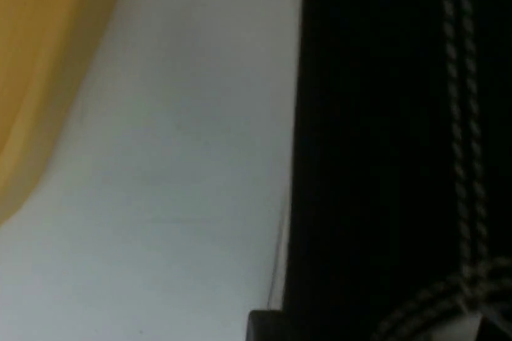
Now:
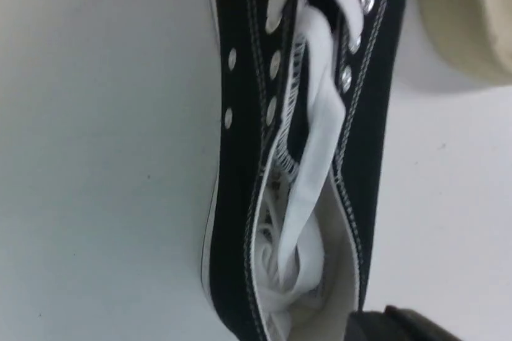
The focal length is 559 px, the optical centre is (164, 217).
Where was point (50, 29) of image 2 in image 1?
out of view
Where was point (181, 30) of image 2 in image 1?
out of view
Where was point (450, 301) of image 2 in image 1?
out of view
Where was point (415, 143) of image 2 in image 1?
out of view
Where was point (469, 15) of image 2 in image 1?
out of view
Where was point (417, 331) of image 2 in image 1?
on the gripper
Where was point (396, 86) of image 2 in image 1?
out of view
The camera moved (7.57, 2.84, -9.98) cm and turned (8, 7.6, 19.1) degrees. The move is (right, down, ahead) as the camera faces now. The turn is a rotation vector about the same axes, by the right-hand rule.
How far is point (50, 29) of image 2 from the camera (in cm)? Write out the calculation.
Match in image 1: out of view, so can't triangulate
Depth by eye ~ 25.8 cm
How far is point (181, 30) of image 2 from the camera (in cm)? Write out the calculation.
Match in image 1: out of view, so can't triangulate
Depth by eye ~ 26.5 cm
